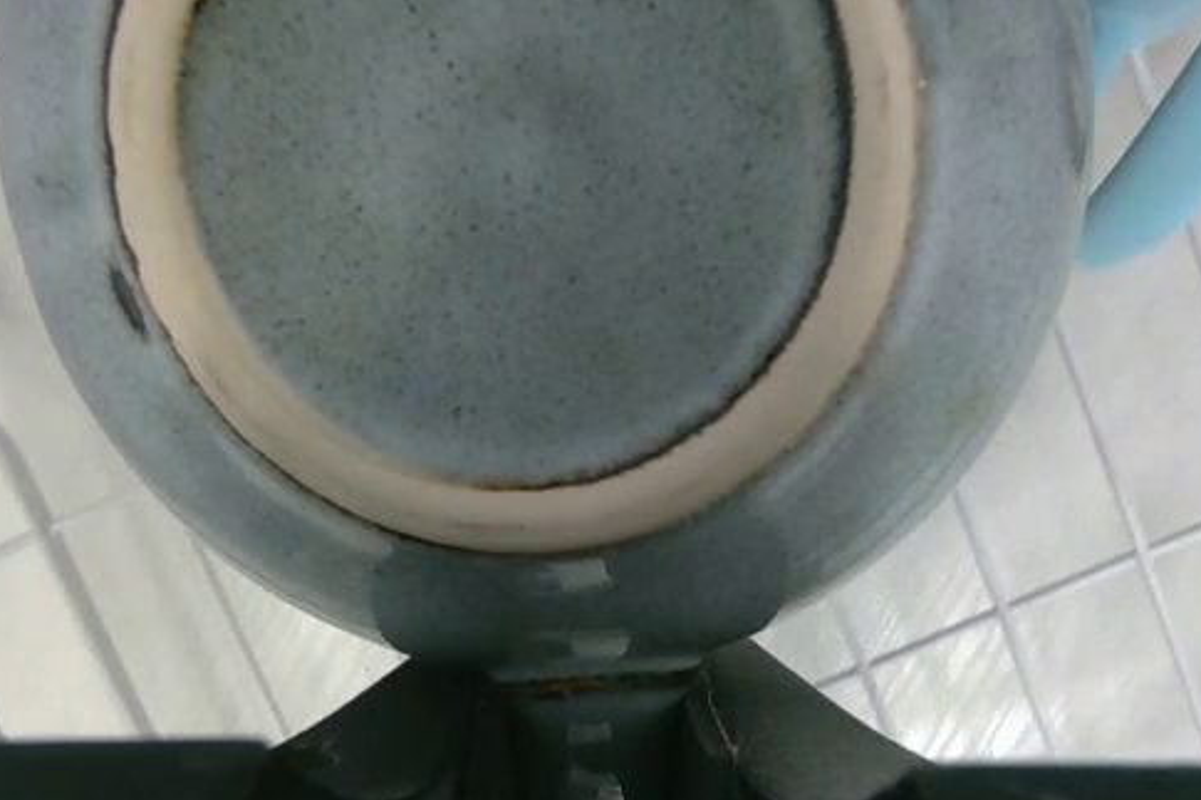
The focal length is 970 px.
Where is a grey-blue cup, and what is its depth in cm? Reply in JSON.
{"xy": [548, 248], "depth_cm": 7.1}
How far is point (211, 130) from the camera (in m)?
0.070
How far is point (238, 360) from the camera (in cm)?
7.4
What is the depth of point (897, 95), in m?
0.069
